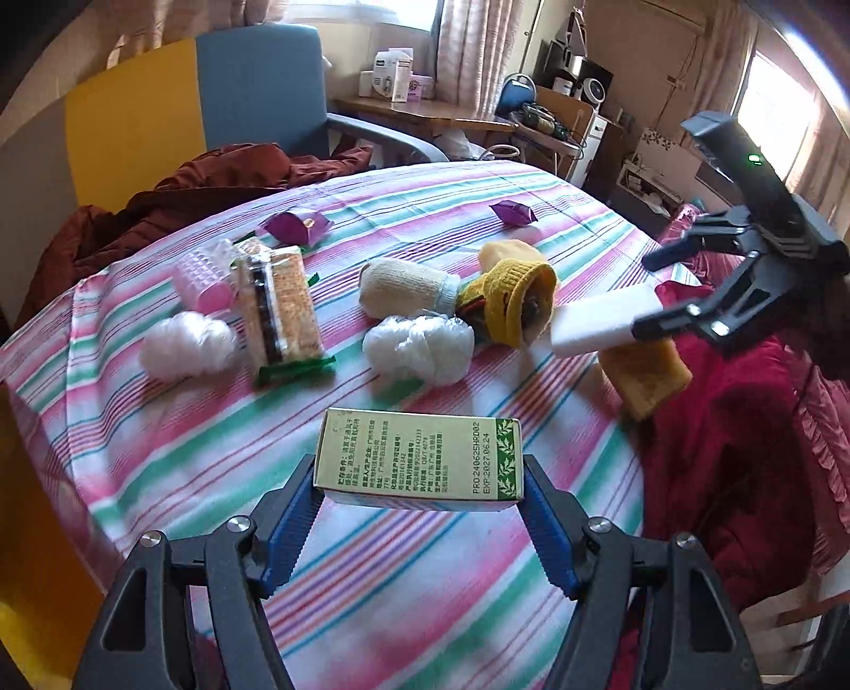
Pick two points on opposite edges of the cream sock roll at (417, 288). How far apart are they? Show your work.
Physical size ≈ 7.1 cm
Endpoints: (358, 288), (458, 288)
Apparent size = 458 - 358 = 100 px
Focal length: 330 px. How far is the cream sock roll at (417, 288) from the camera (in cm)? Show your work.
Distance = focal length * physical size / apparent size = 330 * 7.1 / 100 = 23.4 cm
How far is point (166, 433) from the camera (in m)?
0.160
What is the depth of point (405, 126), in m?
0.790
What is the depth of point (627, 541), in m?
0.062
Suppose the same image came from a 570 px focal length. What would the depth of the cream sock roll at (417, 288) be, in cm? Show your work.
Distance = focal length * physical size / apparent size = 570 * 7.1 / 100 = 40.5 cm
